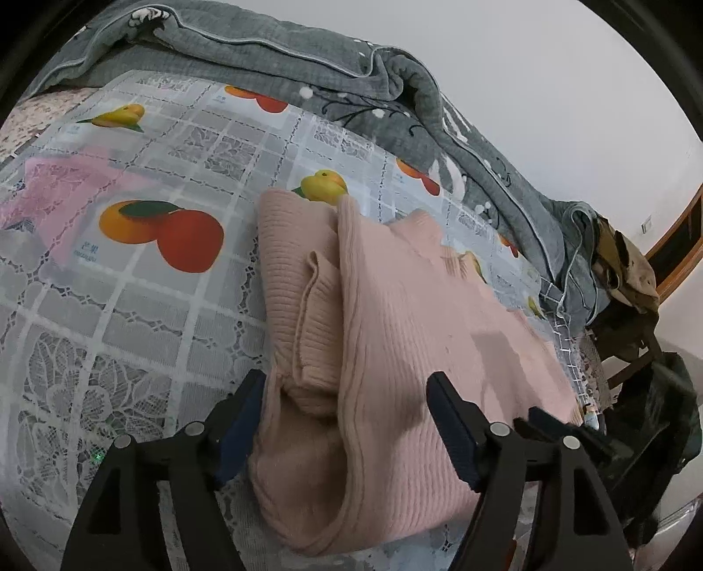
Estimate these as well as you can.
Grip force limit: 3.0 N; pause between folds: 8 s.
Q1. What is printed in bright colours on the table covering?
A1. Pictures of fruit.

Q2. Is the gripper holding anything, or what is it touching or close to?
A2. Its open fingers are at the near edge of the folded pink garment, but they don't appear to be gripping it firmly.

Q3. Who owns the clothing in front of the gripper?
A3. Can't tell from the photo.

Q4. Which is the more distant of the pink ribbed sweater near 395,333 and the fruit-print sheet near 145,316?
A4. The more distant is the pink ribbed sweater.

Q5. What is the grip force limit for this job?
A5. The grip force limit is 3.0 N.

